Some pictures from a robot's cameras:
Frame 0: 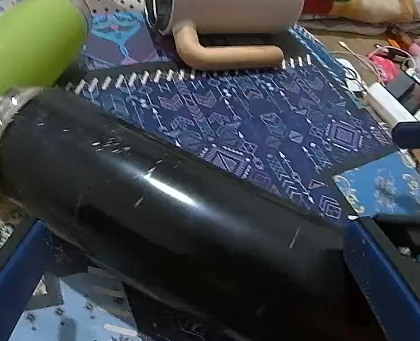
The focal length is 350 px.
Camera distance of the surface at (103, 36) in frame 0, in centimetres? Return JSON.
{"value_cm": 28.2}

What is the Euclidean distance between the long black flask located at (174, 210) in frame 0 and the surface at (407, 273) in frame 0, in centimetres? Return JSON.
{"value_cm": 7.7}

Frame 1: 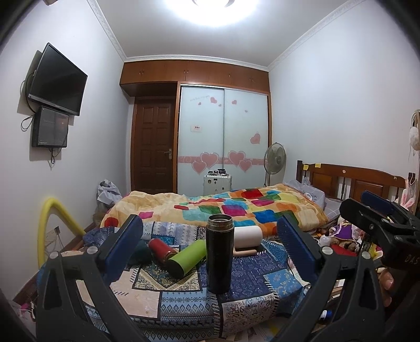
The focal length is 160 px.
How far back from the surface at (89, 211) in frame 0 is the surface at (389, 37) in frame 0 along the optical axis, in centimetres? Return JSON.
{"value_cm": 73.4}

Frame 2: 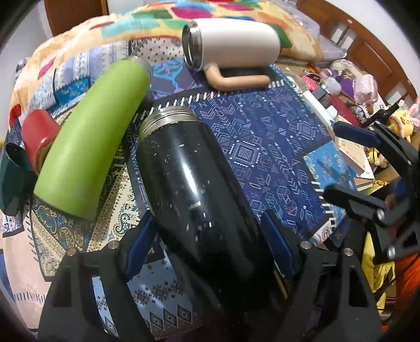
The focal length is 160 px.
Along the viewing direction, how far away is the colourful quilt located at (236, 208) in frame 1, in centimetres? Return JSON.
{"value_cm": 110.3}

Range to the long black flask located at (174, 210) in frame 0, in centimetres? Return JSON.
{"value_cm": 11.9}

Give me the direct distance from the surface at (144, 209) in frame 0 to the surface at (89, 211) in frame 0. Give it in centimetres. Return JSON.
{"value_cm": 2.1}

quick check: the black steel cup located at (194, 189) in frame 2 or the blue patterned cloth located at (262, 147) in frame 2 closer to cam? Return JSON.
{"value": "black steel cup"}

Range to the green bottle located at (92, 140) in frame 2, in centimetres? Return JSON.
{"value_cm": 10.2}

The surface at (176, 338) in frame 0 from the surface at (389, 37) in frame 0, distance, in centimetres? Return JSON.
{"value_cm": 98.9}

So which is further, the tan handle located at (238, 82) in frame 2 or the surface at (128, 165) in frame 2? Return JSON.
{"value": "tan handle located at (238, 82) in frame 2"}

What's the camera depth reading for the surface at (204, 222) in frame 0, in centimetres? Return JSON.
{"value_cm": 11.8}

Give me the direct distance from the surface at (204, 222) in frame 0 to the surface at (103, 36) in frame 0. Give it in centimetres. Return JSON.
{"value_cm": 23.1}

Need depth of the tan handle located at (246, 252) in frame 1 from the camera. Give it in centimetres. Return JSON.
{"value_cm": 49.7}

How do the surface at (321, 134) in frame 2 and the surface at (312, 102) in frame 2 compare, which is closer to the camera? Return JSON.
{"value": "surface at (321, 134) in frame 2"}

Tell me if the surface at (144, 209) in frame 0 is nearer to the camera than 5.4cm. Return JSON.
{"value": false}

